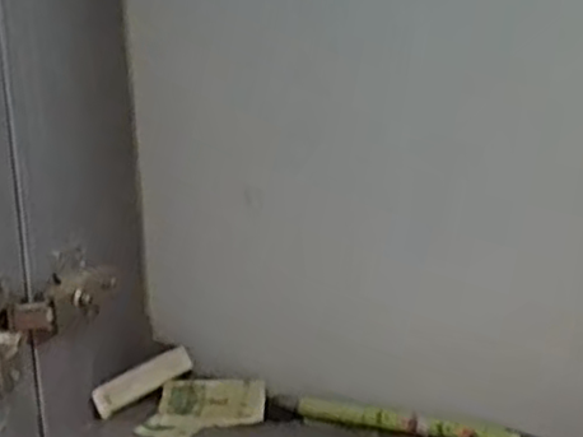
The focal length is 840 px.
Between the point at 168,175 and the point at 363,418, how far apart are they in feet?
0.646

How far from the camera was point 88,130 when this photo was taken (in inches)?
19.02

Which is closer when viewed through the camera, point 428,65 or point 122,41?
point 122,41

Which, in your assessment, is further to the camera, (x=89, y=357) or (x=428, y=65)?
(x=428, y=65)

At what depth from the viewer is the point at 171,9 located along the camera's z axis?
0.535 m

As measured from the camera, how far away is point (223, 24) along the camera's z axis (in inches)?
22.50

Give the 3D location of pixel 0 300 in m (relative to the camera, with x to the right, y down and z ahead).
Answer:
(-0.142, 0.040, 0.416)

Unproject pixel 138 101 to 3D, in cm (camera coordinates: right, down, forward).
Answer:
(-9.4, -7.2, 51.9)

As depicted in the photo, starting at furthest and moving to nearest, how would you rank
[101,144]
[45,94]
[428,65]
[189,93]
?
1. [428,65]
2. [189,93]
3. [101,144]
4. [45,94]

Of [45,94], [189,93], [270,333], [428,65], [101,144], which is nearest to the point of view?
[45,94]

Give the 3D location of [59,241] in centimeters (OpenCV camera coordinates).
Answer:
(-12.7, 1.3, 46.5)

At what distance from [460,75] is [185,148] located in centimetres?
25.7

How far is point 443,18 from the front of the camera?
66.9 cm

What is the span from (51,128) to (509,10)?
39.6 cm

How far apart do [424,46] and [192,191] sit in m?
0.239

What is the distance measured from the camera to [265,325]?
61.1 centimetres

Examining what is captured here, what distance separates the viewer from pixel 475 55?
68.4 cm

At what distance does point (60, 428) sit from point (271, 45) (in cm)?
29.7

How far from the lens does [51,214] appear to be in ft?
1.502

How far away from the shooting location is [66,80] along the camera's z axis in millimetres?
462

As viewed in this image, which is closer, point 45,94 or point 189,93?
point 45,94

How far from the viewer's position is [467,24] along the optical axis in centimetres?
67.6
